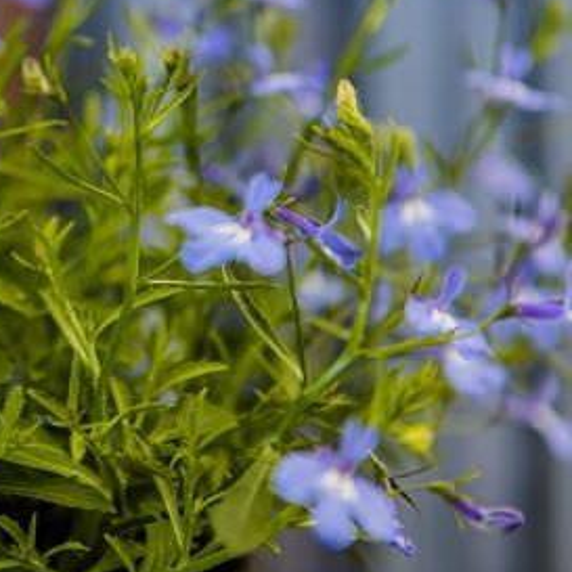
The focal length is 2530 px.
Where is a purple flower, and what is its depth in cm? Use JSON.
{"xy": [340, 491], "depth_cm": 50.1}
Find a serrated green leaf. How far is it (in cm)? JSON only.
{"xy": [17, 445], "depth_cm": 54.5}
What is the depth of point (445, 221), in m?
0.638
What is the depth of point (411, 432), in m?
0.612
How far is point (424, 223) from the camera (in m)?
0.631
